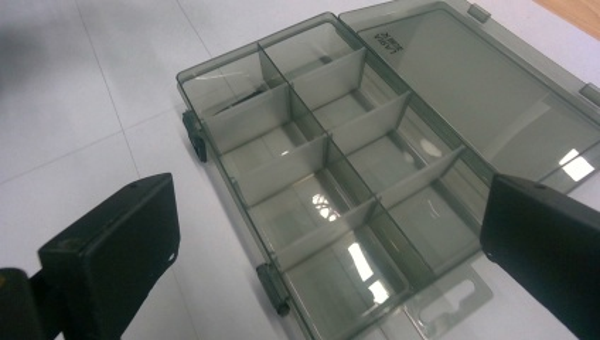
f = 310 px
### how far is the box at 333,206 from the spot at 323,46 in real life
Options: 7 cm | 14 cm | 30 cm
14 cm

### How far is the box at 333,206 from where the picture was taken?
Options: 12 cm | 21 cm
21 cm

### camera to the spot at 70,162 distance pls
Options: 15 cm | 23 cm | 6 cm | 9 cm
23 cm

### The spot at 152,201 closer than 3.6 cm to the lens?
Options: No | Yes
No

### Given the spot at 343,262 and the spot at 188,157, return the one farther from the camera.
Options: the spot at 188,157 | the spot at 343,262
the spot at 188,157

